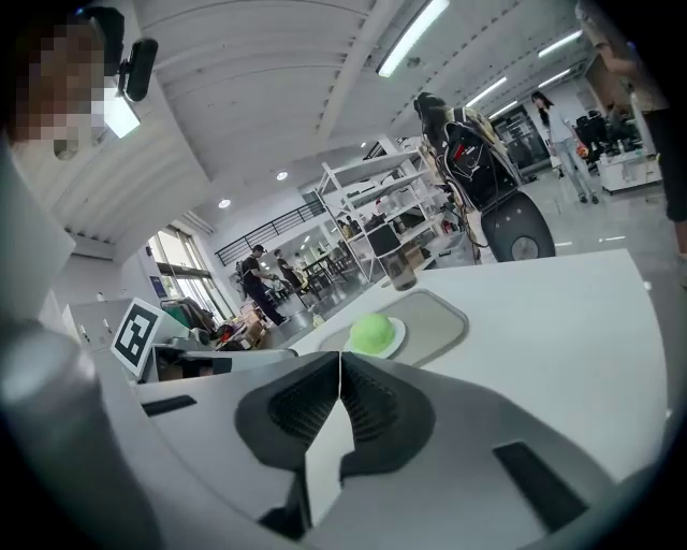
### the depth at the cabbage seen at column 373, row 331? Round it. Tell me briefly.
About 0.3 m from the camera.

### the depth at the surface at column 418, row 256? Round it. Tell me briefly.
About 2.2 m from the camera.

### the depth at the surface at column 377, row 132? Round it. Tell me briefly.
About 2.8 m from the camera.

### the depth at the surface at column 491, row 295? Round it. Tell me briefly.
About 0.3 m from the camera.

### the depth at the surface at column 415, row 263? Round it. Tell me briefly.
About 2.2 m from the camera.

### the depth at the surface at column 426, row 252? Round it. Tell me briefly.
About 2.4 m from the camera.

### Now determine: the surface at column 308, row 405 or the surface at column 233, row 143, which is farther from the camera? Answer in a sentence.
The farther one is the surface at column 233, row 143.

